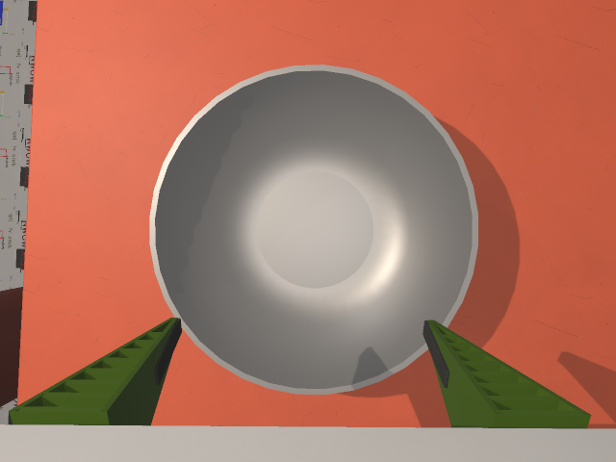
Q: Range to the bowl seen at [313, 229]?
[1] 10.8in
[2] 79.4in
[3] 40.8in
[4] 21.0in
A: 1
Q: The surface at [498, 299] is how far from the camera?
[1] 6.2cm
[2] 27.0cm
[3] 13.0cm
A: 2
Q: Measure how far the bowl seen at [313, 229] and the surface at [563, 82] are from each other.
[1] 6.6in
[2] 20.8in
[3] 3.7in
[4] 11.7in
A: 1
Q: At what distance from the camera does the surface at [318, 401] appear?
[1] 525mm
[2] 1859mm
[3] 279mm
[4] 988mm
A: 3
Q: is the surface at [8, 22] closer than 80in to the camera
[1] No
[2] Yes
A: 2
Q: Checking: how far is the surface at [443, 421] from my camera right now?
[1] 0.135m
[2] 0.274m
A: 2
